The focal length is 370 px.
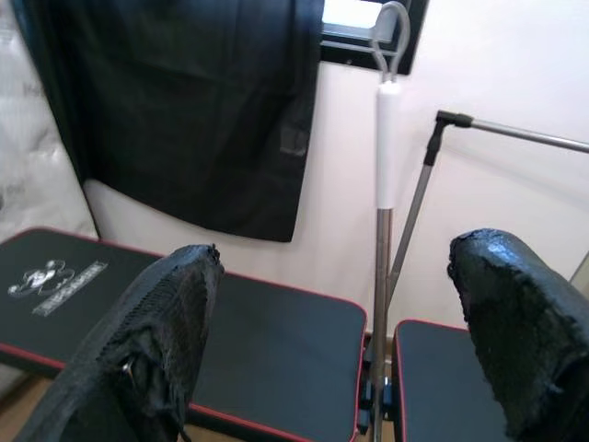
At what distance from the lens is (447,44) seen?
0.79 m

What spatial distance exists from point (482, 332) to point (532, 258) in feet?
0.07

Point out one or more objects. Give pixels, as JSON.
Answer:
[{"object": "white grip", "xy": [386, 148]}]

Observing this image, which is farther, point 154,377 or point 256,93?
point 256,93

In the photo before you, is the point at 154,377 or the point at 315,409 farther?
the point at 315,409

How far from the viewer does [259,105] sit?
34.77 inches

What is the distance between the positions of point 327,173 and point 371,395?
568mm

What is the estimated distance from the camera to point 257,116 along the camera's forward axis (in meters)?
0.89

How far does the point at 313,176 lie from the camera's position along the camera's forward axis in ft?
3.21

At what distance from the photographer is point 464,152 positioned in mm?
871

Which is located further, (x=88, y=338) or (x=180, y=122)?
(x=180, y=122)

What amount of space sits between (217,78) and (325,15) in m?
0.28

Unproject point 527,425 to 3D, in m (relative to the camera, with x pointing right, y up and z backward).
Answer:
(0.044, -0.039, -0.071)

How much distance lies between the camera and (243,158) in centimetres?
94.0

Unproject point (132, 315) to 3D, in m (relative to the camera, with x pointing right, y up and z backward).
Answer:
(-0.030, -0.018, -0.068)

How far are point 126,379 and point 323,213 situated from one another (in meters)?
0.97

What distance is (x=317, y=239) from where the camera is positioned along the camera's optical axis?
3.499 ft

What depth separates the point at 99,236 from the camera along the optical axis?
1.22 m
